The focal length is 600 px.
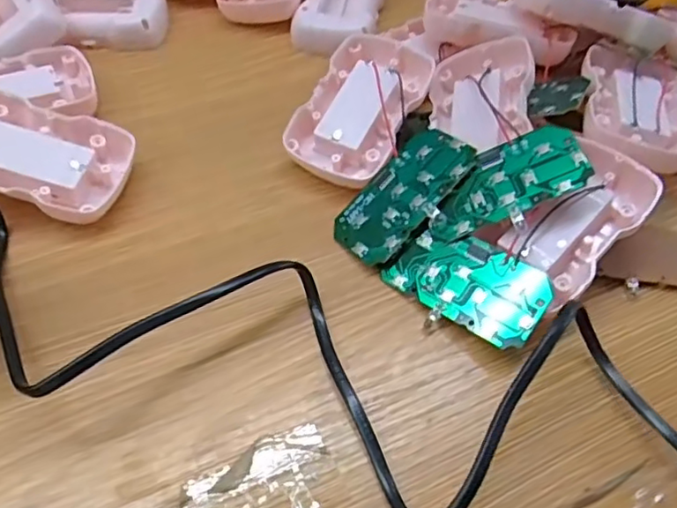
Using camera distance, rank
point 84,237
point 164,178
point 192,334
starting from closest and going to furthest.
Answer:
point 192,334
point 84,237
point 164,178

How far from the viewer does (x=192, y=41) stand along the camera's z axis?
0.389 m

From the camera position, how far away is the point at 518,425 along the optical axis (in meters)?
0.240

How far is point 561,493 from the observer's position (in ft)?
0.732

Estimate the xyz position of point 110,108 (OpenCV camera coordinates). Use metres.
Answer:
(-0.129, -0.082, 0.342)

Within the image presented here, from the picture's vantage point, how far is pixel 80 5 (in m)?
0.382

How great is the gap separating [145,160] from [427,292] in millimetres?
166

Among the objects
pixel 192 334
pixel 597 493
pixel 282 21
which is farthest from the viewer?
pixel 282 21

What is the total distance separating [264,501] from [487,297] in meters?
0.121

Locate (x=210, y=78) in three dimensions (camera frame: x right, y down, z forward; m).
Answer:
(-0.079, -0.108, 0.372)

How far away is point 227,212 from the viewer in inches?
11.89

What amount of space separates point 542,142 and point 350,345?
0.127 meters

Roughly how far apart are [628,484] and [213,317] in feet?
0.572

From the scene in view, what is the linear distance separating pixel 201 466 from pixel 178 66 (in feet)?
0.830

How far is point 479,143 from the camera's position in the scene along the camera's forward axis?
302 millimetres

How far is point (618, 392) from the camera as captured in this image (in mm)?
242

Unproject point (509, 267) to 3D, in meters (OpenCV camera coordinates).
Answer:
(0.073, 0.006, 0.260)

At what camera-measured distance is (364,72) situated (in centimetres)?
32.4

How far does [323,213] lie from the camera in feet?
0.982

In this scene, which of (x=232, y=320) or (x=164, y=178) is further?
(x=164, y=178)

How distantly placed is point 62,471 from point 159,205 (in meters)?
0.132

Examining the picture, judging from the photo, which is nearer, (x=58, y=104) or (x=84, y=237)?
(x=84, y=237)
